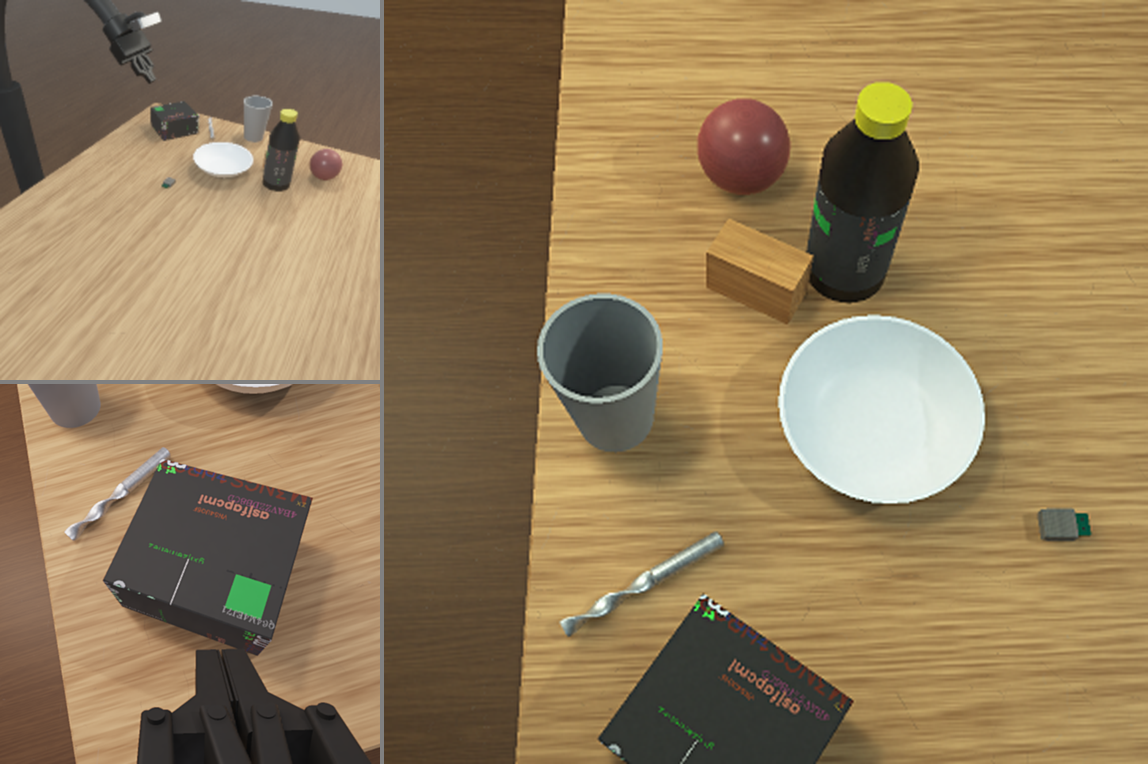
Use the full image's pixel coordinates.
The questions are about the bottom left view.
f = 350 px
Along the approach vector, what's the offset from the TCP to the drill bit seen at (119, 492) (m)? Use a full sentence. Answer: The approach-axis offset between the TCP and the drill bit seen at (119, 492) is 0.177 meters.
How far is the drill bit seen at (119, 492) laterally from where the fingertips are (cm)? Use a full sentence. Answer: The left-right offset of the drill bit seen at (119, 492) with respect to the end effector is 5.1 centimeters left.
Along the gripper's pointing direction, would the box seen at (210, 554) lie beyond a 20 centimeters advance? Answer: Nope
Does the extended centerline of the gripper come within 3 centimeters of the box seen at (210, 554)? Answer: Yep
